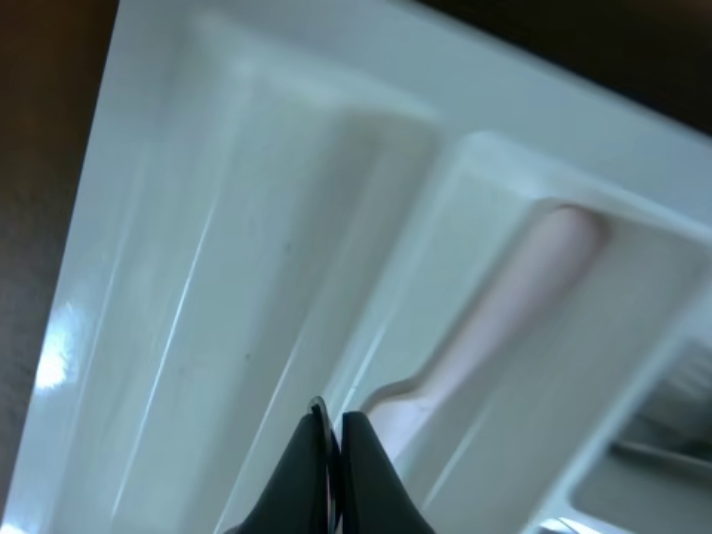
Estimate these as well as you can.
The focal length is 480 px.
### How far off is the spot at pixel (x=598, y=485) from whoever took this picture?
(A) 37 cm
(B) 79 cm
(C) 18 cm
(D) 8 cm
(C)

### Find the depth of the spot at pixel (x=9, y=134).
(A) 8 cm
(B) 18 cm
(B)

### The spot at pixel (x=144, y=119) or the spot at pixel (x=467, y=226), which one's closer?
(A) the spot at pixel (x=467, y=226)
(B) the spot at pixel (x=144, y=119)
(B)

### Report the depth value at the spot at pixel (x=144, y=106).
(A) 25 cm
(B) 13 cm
(B)

